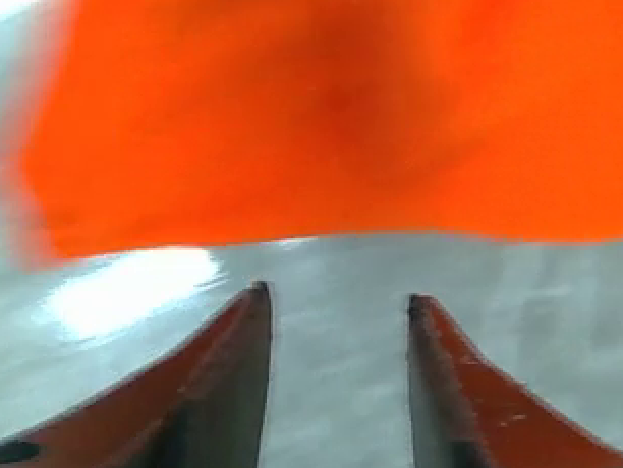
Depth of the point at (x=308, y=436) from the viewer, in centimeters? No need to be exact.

29 cm

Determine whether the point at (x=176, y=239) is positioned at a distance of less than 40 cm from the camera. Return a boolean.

True

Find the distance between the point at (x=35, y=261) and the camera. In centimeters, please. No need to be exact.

25 cm

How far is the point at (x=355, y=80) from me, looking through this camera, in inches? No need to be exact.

10 in

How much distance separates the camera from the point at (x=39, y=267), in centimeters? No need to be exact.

25 cm

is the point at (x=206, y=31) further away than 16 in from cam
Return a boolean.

False

